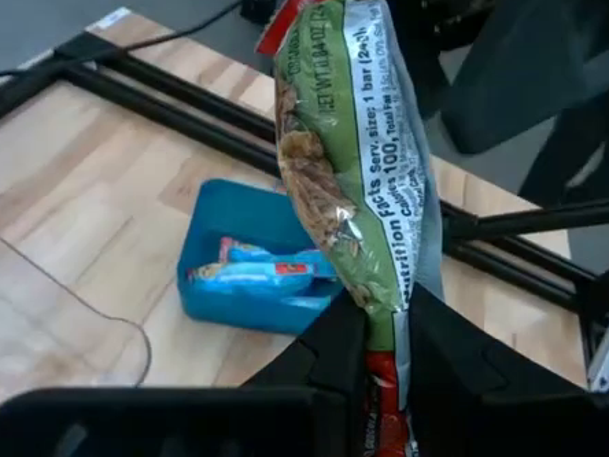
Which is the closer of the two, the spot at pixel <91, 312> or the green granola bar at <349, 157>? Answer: The green granola bar at <349, 157> is the nearer one.
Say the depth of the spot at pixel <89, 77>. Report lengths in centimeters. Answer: It's 55.6 cm away.
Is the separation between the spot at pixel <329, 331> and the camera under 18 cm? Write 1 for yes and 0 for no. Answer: 1
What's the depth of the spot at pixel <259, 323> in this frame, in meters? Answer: About 0.415 m.
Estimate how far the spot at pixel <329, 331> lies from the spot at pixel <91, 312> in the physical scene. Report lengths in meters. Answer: Estimated: 0.377 m.
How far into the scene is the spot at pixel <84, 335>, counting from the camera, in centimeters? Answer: Around 38.6 cm.
